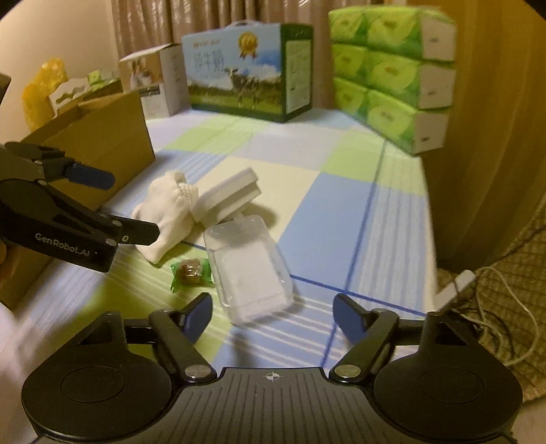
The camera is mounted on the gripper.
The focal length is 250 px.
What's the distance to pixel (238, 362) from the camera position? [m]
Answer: 0.169
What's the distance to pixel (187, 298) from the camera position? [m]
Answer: 0.210
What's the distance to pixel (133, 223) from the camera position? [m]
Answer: 0.163
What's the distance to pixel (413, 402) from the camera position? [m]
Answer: 0.041
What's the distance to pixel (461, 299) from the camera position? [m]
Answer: 0.479
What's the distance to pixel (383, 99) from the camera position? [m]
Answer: 0.370
